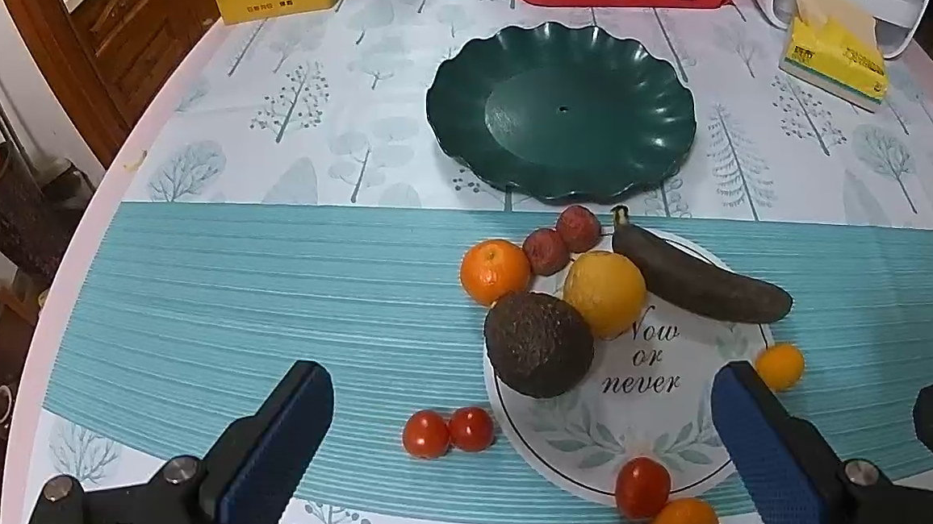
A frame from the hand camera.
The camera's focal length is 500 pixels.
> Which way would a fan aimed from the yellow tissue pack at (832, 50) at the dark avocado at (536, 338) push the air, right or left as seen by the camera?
left
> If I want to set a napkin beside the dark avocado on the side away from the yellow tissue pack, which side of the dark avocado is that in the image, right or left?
left
